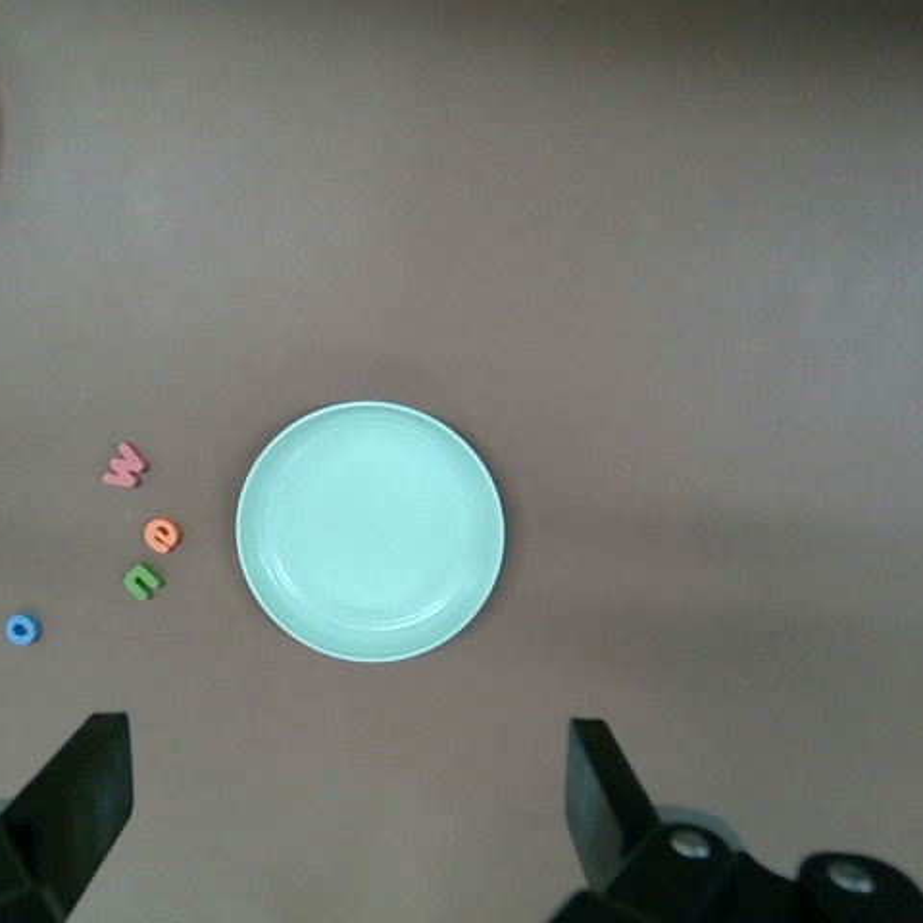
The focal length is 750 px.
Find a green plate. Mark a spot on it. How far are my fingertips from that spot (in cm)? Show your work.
Where the fingertips would meet: at (355, 735), depth ≈ 16.4 cm
Green plate: at (372, 533), depth ≈ 57.1 cm
Forward = object depth − fingertip depth = 57.1 − 16.4 = 40.7 cm
Right of the fingertips ≈ -1.4 cm
Down from the fingertips ≈ -0.7 cm
Total distance = √(forward² + right² + down²) = √(40.7² + (-1.4)² + (-0.7)²) = 40.7 cm
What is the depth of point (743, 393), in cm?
54.2
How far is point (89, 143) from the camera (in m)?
0.537
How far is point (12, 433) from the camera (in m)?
0.579
